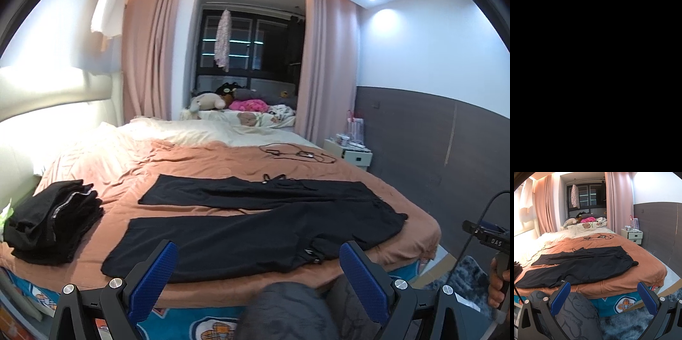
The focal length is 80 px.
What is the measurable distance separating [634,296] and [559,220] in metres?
2.002

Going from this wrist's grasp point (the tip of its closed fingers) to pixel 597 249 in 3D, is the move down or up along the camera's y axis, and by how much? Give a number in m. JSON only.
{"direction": "up", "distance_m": 0.098}

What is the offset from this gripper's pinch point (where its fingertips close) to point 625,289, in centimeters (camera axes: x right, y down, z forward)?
(12.4, 11.8, 23.3)

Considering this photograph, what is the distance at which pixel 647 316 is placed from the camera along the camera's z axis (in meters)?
0.427

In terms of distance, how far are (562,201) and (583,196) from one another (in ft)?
2.908

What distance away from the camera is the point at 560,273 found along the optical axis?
1.330 feet

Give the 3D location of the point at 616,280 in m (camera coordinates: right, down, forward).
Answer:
(0.085, 0.117, 0.369)

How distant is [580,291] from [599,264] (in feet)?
0.636

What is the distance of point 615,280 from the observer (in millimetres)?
369

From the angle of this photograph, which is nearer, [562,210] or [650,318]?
[650,318]

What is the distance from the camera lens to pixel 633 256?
0.556 m

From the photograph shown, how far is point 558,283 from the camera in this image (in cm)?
34.4

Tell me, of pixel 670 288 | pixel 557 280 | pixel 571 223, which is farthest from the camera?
pixel 571 223

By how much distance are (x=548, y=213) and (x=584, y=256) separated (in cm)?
171.2

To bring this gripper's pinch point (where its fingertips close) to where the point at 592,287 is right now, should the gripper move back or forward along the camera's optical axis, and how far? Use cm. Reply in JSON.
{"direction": "forward", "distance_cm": 22.2}

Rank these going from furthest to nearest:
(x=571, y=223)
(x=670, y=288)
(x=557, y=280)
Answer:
(x=571, y=223) → (x=670, y=288) → (x=557, y=280)

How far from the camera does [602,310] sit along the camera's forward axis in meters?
0.422

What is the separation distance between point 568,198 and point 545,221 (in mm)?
1160

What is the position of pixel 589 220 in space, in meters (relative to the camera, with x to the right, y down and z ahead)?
(-0.212, -0.842, 1.832)

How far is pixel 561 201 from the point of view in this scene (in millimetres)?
1627

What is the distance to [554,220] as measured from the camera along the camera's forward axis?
5.271 ft

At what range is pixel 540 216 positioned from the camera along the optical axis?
1.390 meters

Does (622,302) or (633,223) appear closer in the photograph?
(622,302)

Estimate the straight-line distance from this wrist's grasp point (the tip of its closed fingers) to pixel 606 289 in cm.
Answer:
25.2

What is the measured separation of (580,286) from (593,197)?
2.866m

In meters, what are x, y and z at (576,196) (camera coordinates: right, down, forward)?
(-0.581, -1.537, 1.643)

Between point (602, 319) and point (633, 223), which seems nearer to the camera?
point (602, 319)
